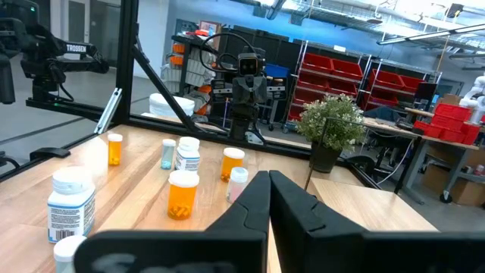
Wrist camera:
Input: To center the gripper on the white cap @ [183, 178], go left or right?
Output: left
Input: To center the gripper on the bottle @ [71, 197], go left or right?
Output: left
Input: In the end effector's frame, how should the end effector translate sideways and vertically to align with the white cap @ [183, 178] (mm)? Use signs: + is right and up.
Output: [-103, -134]
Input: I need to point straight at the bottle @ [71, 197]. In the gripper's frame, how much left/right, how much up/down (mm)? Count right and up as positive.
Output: [-210, -108]
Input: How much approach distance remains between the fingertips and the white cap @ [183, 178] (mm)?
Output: 231
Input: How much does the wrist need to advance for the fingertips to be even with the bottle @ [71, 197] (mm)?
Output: 142
